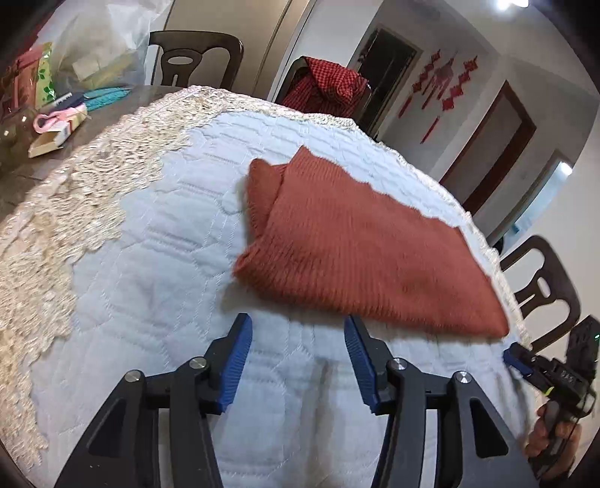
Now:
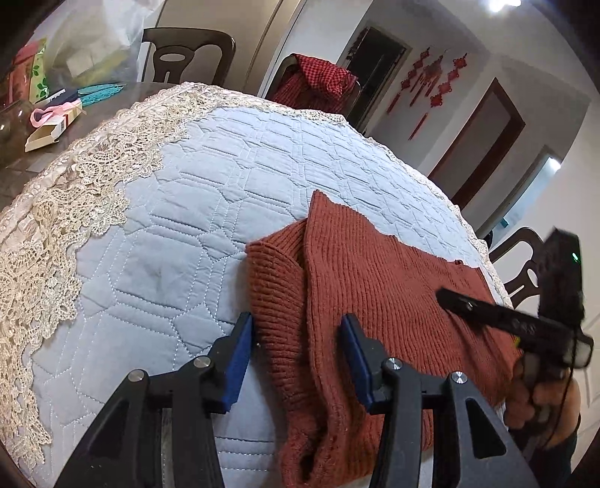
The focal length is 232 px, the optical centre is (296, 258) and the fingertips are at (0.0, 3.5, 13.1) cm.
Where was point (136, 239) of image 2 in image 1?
[130, 254]
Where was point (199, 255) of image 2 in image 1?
[192, 272]
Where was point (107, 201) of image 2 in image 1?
[105, 213]
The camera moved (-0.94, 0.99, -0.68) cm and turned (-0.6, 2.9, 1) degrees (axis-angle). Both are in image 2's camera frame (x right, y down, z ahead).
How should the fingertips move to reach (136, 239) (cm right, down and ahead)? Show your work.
Same point in image 1: (130, 254)
Lens distortion: too large to triangulate
Estimated depth ≈ 12.0 cm
Right of the camera ≈ -10.0 cm
Down from the camera ≈ -1.2 cm
From the fingertips = (right, down, depth) - fingertips = (-10.0, -1.2, 12.0) - (0.0, 3.5, 13.1) = (-10.0, -4.7, -1.1) cm
Between the fingers? no
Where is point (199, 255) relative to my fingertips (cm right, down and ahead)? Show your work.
Same point in image 1: (192, 272)
Lens distortion: small
Without the rotation = (192, 272) rotated by (0.6, -2.9, -1) degrees = (178, 272)
Parallax in x = 178 - 199 = -21 px
Pixels from centre = 178 - 296 = -118 px
Depth = (focal length · move right - pixels from centre · move ahead) / parallax = (232 · (-0.94) - (-118) · (-0.68)) / (-21) = (-218.08 - 80.24) / (-21) = -298.32 / (-21) = 14.2 cm
Right of the camera ≈ -6.3 cm
Down from the camera ≈ -0.2 cm
From the fingertips = (right, down, depth) - fingertips = (-6.3, -0.2, 14.2) - (0.0, 3.5, 13.1) = (-6.3, -3.7, 1.1) cm
Between the fingers? no
